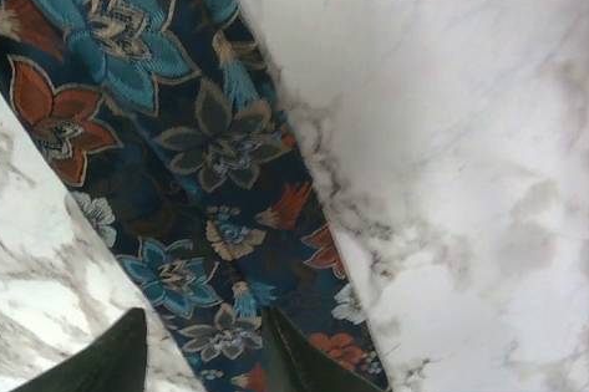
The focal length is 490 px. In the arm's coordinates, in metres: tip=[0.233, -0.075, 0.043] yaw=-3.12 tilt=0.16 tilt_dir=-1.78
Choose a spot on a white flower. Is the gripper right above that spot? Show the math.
White flower: at (95, 209)
Where the gripper would land: (204, 262)
Gap right in the image ≈ -0.032 m
Gap up in the image ≈ 0.025 m
Image right, in the arm's axes = (cos(yaw), sin(yaw)) = (cos(-3.12), sin(-3.12)) = (-1.000, -0.022)
Image up, in the arm's axes = (-sin(yaw), cos(yaw)) = (0.022, -1.000)
Move = gap right · image right + gap up · image up = -0.032 · (-1.000, -0.022) + 0.025 · (0.022, -1.000) = (0.033, -0.024) m
New position = tip + move = (0.233, -0.075) + (0.033, -0.024) = (0.266, -0.099) m
Distance to move = √(0.033² + (-0.024)²) = 0.041 m
Lined up (within 0.02 m)? 0.041 ≥ 0.02, so no
